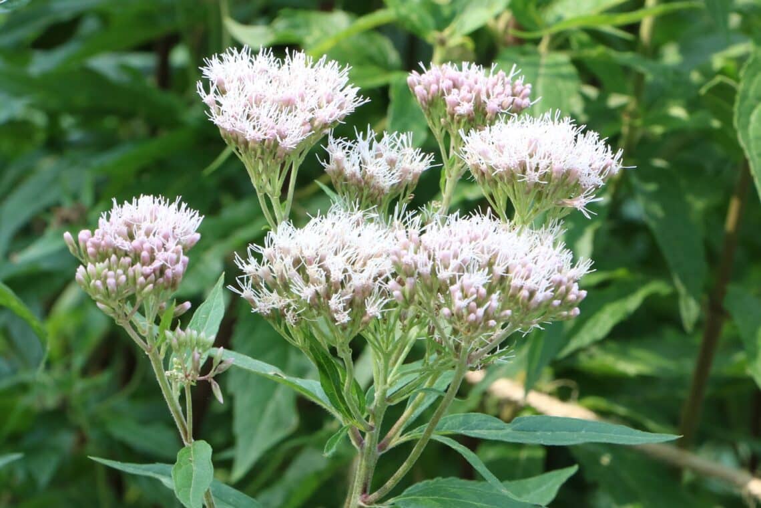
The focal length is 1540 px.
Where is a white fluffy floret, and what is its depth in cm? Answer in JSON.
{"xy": [486, 277], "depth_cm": 38.1}
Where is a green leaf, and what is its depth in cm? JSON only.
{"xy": [541, 431], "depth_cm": 39.1}
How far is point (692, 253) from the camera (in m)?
0.568
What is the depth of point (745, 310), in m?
0.571
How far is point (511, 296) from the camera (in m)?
0.383
